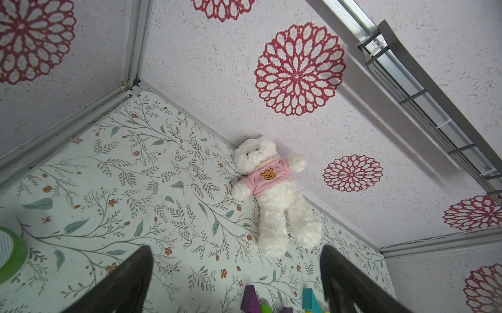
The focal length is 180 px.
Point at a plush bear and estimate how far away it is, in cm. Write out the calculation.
Position in the image: (269, 170)
Edges: (259, 137), (286, 250)
Size in the image = sqrt((286 - 259)^2 + (250 - 137)^2) = 116 px
True size ≈ 28.7 cm
Depth = focal length * true size / size in the image = 180 * 28.7 / 116 = 44.5 cm
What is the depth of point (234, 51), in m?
0.432
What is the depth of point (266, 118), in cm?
52.6
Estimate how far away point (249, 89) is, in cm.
48.4
